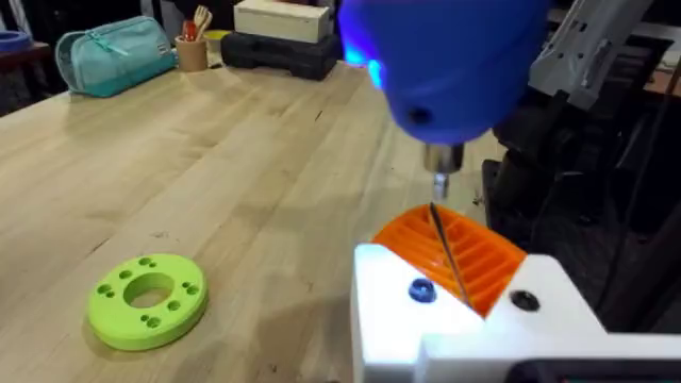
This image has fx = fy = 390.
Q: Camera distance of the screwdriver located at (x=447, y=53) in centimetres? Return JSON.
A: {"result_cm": 8.2}
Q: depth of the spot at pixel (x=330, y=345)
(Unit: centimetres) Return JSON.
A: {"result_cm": 31.4}
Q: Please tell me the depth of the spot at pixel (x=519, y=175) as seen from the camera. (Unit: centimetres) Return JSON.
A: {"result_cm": 46.5}
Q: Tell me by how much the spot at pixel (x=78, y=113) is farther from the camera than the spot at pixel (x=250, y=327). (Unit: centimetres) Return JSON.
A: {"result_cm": 28.1}
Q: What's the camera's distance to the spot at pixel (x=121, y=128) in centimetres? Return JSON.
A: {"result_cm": 57.4}
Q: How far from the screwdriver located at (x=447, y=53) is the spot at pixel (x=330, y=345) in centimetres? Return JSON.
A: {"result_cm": 27.8}
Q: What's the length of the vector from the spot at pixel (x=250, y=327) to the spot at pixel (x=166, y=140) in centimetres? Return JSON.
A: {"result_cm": 34.8}
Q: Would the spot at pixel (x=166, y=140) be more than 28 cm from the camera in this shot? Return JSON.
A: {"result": true}
